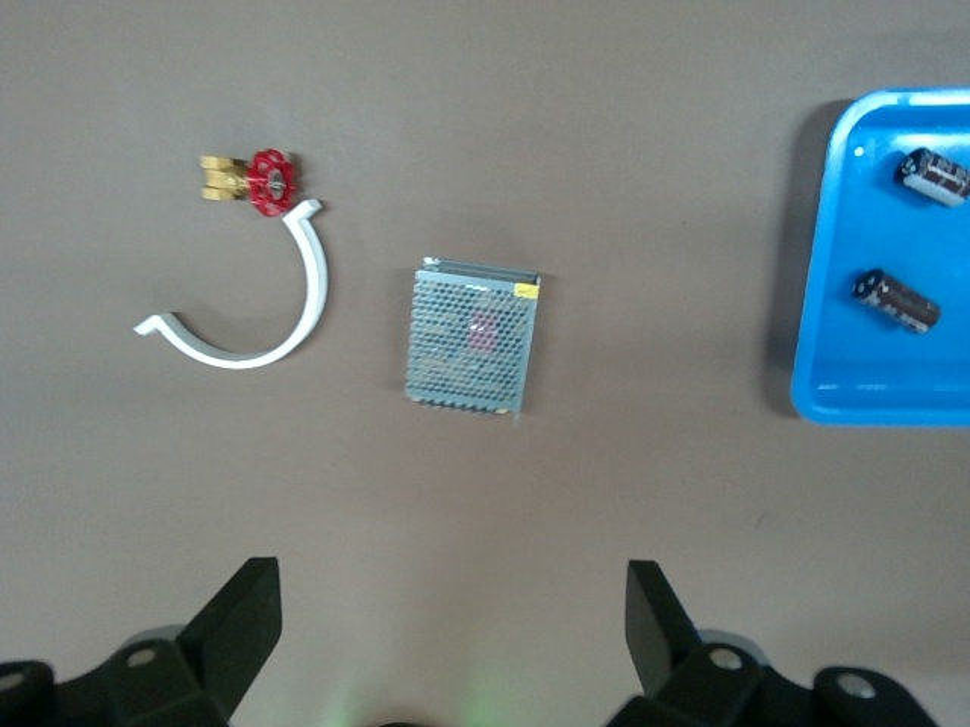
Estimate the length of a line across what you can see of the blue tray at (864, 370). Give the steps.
Actual span ≈ 26.4 cm
Opposite edges: (880, 91), (880, 424)
Apparent span = 424 - 91 = 333 px
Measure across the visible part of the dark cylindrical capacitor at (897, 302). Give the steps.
Actual span ≈ 6.8 cm
Opposite edges: (858, 278), (933, 324)
Apparent span = √((933 - 858)² + (324 - 278)²) = 88 px
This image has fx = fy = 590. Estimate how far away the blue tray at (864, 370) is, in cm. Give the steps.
Depth = focal length × actual span / apparent span = 590 × 26.4 / 333 = 46.8 cm
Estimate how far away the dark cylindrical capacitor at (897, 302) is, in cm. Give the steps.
Depth = focal length × actual span / apparent span = 590 × 6.8 / 88 = 45.6 cm
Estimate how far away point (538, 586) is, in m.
0.599
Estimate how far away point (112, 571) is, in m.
0.618
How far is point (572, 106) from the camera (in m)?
0.462
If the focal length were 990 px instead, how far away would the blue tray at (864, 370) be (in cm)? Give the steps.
Depth = focal length × actual span / apparent span = 990 × 26.4 / 333 = 78.5 cm
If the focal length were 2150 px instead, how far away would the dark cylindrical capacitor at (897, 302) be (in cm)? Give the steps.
Depth = focal length × actual span / apparent span = 2150 × 6.8 / 88 = 166.1 cm
